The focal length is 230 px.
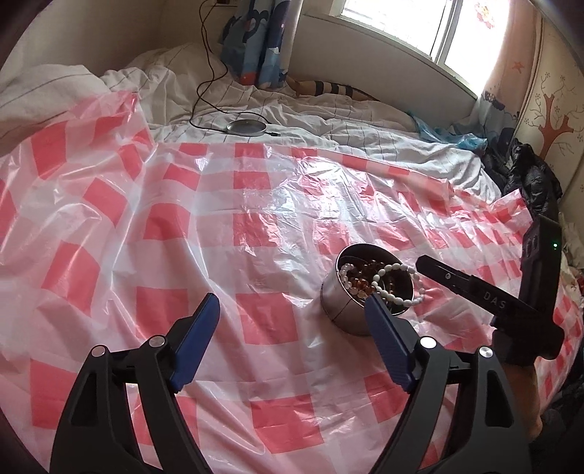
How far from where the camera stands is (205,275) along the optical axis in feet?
0.704

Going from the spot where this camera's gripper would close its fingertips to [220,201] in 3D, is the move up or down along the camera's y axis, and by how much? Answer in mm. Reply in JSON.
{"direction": "up", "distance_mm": 84}

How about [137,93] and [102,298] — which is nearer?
[102,298]

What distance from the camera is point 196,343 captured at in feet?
0.273

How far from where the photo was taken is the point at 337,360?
0.641ft

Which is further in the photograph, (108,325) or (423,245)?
(423,245)

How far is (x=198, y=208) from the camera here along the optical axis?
0.279 metres

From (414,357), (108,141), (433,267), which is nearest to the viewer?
(414,357)

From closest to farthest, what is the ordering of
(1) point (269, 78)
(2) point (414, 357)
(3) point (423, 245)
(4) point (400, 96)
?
(2) point (414, 357) → (3) point (423, 245) → (1) point (269, 78) → (4) point (400, 96)

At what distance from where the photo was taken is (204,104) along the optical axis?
0.556 m

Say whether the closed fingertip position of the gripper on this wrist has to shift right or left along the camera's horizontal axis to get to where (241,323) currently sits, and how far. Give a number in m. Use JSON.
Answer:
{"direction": "left", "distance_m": 0.046}

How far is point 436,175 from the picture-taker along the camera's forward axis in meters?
0.617

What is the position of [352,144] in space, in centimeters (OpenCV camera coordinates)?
(19.1, -28.6, 63.5)

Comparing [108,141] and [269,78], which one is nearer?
[108,141]

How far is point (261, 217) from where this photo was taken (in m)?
0.289

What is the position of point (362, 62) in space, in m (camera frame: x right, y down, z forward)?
(0.340, -0.816, 0.771)

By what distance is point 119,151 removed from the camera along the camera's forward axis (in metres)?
0.242

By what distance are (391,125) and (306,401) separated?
0.975m

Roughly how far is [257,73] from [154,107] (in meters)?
0.398

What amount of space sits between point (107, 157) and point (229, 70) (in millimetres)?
639

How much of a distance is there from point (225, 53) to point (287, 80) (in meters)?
0.279

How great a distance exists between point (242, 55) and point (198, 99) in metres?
0.247

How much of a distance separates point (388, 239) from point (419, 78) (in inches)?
42.69

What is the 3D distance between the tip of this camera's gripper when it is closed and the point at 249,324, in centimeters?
9.6

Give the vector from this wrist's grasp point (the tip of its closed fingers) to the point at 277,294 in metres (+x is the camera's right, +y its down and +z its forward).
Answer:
(-0.013, 0.025, 0.099)

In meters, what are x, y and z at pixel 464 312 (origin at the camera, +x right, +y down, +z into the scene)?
(0.247, 0.107, 0.234)

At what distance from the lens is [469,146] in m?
0.797
